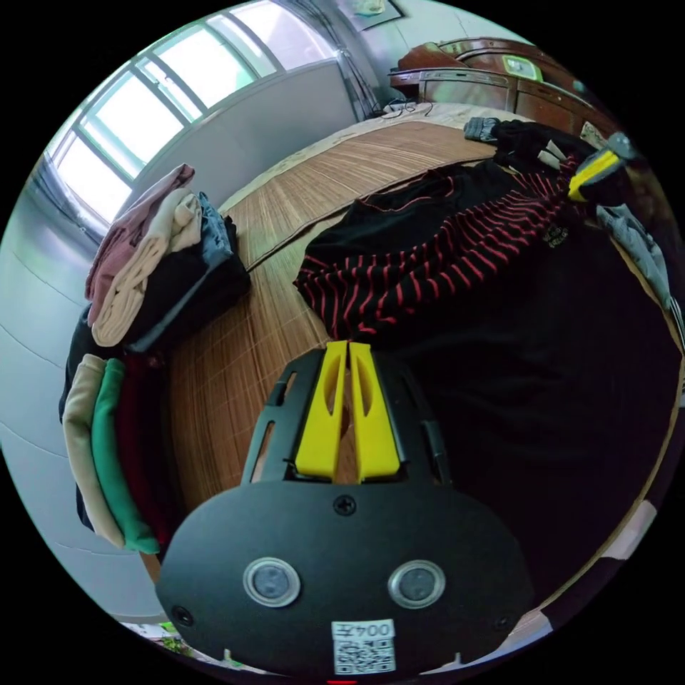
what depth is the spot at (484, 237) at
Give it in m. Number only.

0.209

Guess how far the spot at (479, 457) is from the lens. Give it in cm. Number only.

14.5

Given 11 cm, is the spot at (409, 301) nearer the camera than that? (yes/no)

No.

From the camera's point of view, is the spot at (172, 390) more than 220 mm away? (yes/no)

Yes.

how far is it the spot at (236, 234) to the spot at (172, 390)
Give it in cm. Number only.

48.6

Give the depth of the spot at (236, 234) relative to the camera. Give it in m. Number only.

0.513

